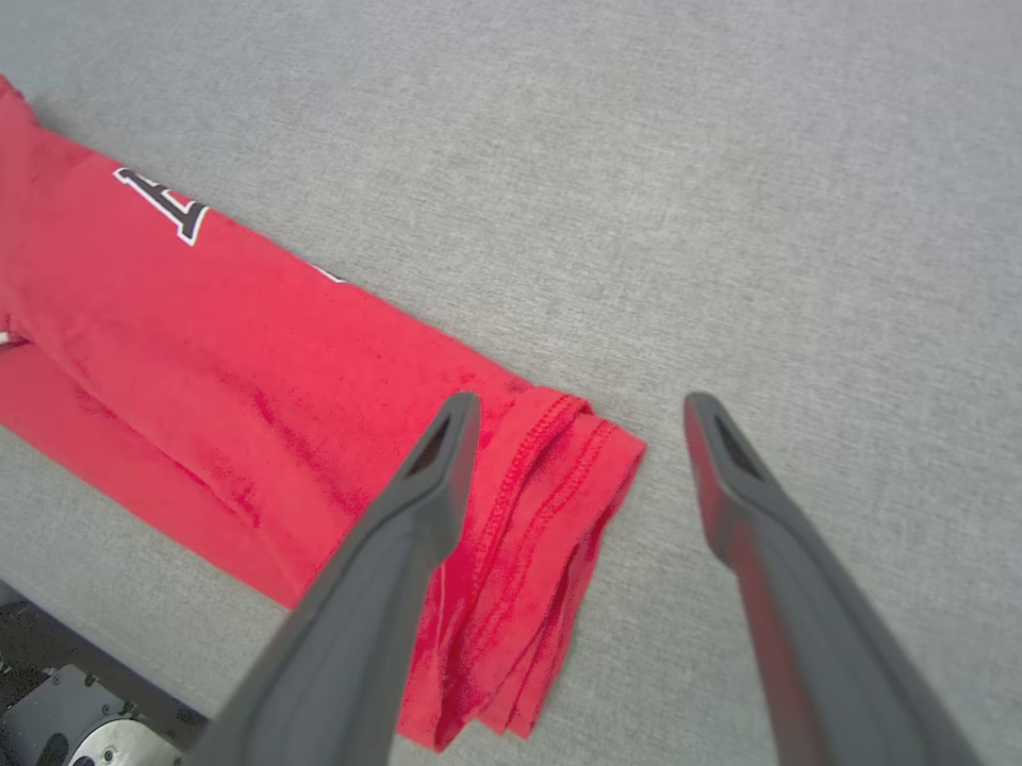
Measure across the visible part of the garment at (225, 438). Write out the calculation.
Actual size ≈ 12.9 cm
Edge pixels: (171, 536), (320, 270)
Apparent size = √((320 - 171)² + (536 - 270)²) = 305 px
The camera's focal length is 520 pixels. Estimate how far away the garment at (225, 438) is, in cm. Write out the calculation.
Depth = focal length × actual size / apparent size = 520 × 12.9 / 305 = 22.0 cm
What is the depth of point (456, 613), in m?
0.180
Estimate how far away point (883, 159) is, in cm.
24.3
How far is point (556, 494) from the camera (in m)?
0.191
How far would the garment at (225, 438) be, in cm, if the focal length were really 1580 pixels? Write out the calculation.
Depth = focal length × actual size / apparent size = 1580 × 12.9 / 305 = 66.8 cm
